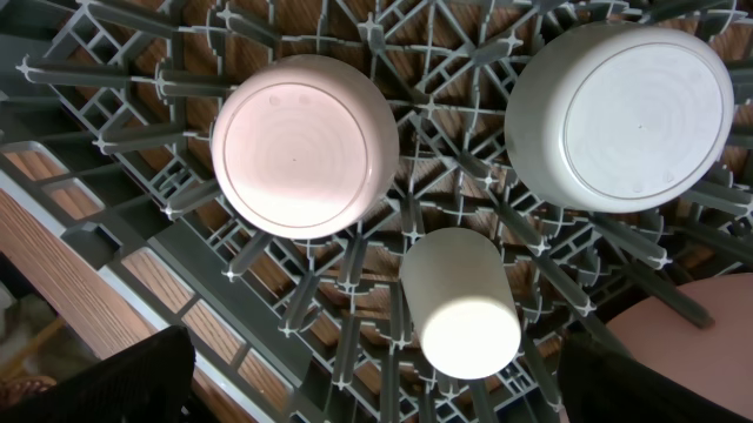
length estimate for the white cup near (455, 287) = 0.10 m
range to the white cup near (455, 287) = 0.22 m
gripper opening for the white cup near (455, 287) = 0.06 m
